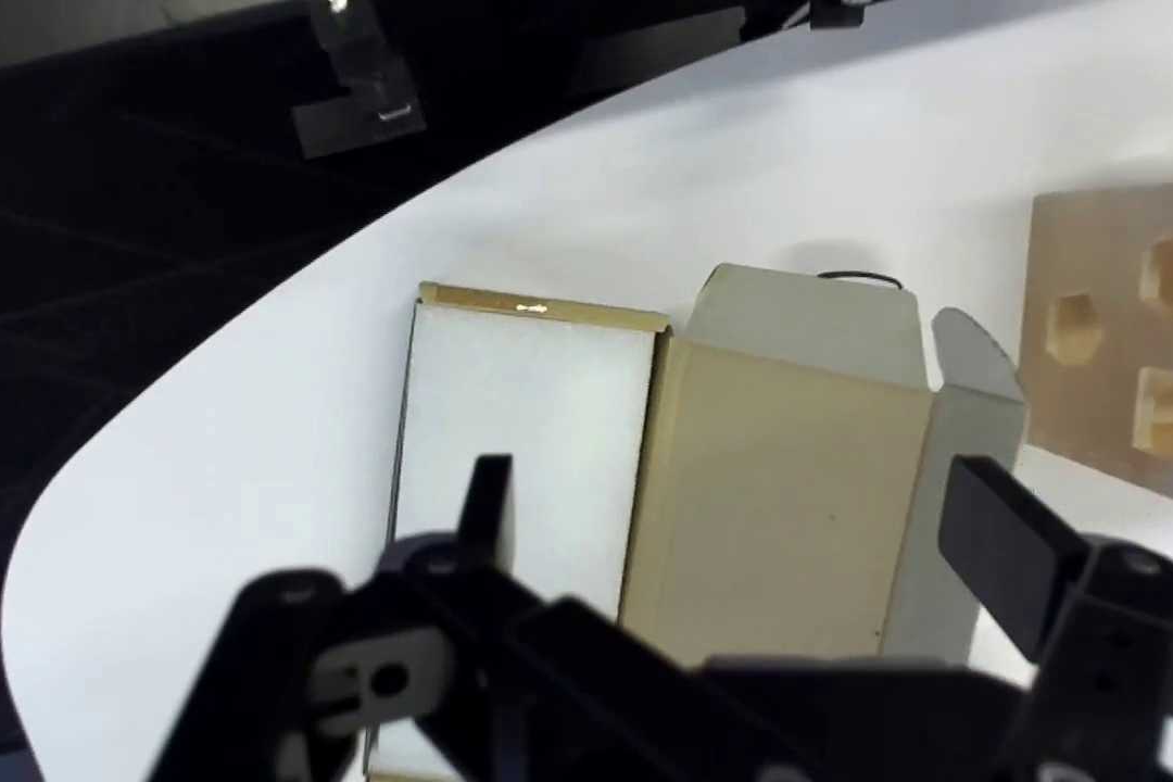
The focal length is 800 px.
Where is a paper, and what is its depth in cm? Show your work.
Location: (538, 424)
Edges: (401, 442), (634, 474)
Apparent size = sqrt((634 - 401)**2 + (474 - 442)**2) = 235 px
True size ~ 11.6 cm
Distance from the camera = focal length * true size / apparent size = 800 * 11.6 / 235 = 39.5 cm
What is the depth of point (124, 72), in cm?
104.6
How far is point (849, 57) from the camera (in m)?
0.416
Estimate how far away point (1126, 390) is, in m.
0.385
